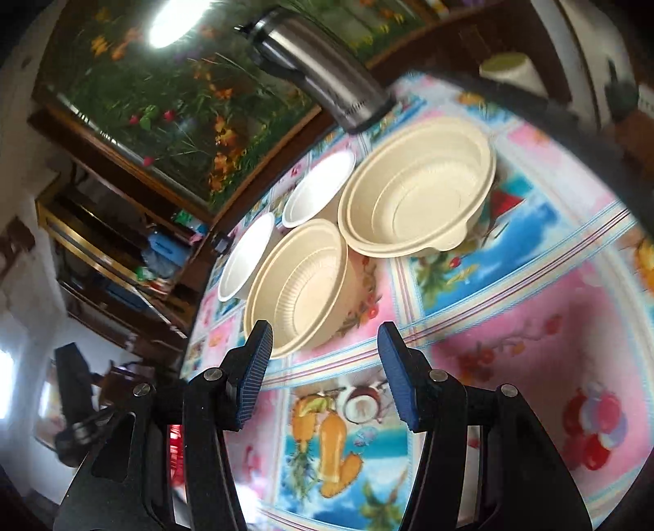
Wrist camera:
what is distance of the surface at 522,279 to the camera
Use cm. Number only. 12.1
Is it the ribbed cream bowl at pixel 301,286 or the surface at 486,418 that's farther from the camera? ribbed cream bowl at pixel 301,286
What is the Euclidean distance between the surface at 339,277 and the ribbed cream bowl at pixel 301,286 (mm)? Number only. 117
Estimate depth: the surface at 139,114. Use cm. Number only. 98.7
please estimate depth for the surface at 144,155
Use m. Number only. 1.217
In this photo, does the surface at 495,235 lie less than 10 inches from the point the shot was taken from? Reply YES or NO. YES.
